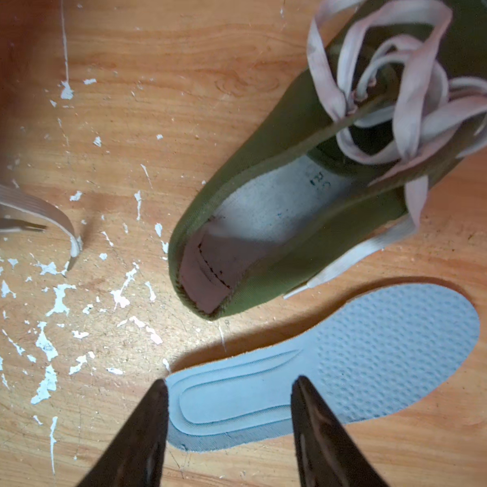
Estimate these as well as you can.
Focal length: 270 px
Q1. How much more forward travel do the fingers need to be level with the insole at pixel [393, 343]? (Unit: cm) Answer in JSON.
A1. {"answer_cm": 8.6}

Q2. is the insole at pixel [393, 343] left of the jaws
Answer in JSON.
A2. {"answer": false}

